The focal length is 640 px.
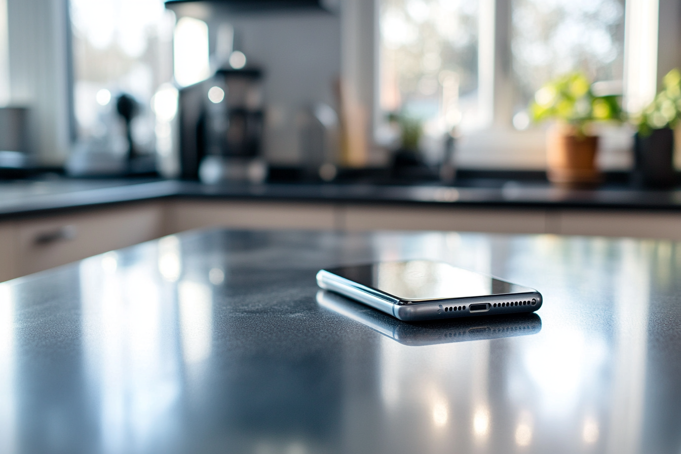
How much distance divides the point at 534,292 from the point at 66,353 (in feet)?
1.41

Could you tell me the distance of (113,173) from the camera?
8.32 ft

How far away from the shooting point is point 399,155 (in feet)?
8.87

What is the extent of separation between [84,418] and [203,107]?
2.40 m

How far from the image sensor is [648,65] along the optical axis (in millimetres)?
2455

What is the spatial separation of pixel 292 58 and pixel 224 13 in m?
0.34

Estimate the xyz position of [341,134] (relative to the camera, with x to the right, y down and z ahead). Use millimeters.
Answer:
(3, -392, 2721)

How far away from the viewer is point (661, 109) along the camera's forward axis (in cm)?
224

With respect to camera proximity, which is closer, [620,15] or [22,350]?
[22,350]

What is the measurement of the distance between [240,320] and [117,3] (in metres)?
2.67

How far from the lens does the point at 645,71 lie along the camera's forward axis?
8.10 feet

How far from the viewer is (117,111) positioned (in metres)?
2.49

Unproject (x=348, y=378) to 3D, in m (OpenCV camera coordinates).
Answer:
(0.01, 0.11, 0.45)

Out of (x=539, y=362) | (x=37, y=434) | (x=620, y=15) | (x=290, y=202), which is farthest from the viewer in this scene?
(x=620, y=15)

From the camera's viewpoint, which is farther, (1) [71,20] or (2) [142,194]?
(1) [71,20]

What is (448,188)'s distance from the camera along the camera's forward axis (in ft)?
7.74

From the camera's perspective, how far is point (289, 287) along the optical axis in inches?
29.9

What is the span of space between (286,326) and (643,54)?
237 centimetres

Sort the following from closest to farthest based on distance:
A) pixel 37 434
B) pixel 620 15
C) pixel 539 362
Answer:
1. pixel 37 434
2. pixel 539 362
3. pixel 620 15

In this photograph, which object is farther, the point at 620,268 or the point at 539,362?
the point at 620,268

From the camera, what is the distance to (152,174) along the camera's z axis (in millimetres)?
2729

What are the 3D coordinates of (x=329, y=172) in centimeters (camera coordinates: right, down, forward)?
(-5, -23, 267)

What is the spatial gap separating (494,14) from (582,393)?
244 centimetres
